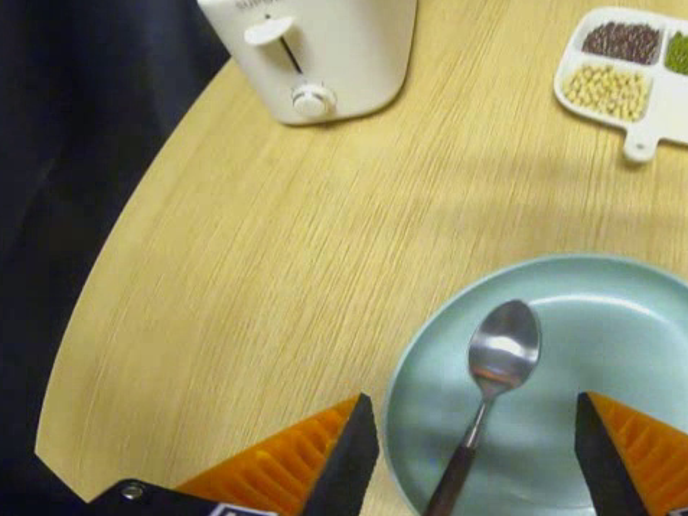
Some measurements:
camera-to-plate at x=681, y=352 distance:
21.6cm
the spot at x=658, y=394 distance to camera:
21.4cm
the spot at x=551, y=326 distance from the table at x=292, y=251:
20.0cm
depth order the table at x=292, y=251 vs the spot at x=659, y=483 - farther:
the table at x=292, y=251
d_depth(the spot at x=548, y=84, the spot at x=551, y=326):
9.3cm
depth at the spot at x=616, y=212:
28.0cm
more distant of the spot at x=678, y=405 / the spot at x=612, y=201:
the spot at x=612, y=201
